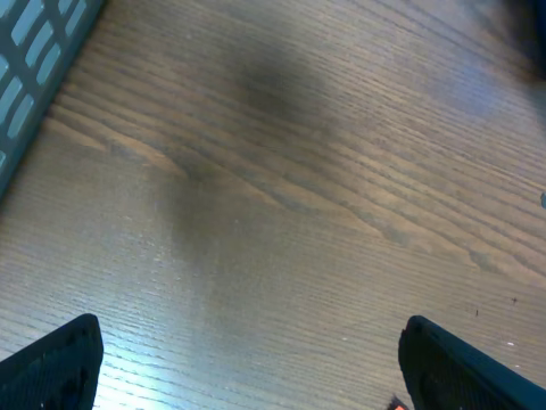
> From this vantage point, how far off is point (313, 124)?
30.5 cm
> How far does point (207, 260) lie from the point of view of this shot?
26.7 cm
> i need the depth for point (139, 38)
28.1 cm
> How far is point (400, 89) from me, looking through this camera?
33.1 cm
